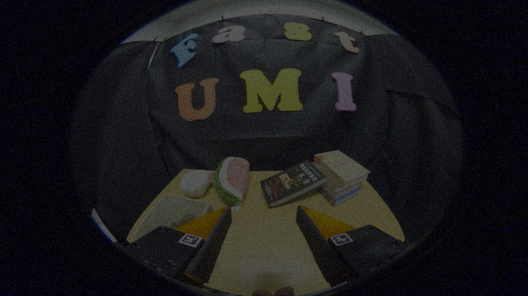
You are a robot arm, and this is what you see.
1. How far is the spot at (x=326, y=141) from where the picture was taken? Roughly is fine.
802mm
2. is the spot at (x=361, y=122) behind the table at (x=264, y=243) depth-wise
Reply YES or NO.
YES
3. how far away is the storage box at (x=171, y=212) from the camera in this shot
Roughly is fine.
349mm
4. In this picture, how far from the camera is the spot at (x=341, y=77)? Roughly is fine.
619mm
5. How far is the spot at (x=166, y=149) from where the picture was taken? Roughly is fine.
838mm
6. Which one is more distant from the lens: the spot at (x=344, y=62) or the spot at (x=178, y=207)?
the spot at (x=344, y=62)
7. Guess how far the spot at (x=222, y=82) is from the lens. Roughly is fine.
695mm
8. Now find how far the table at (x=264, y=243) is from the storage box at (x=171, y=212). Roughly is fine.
366mm
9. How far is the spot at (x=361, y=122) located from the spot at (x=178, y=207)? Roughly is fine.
1165mm
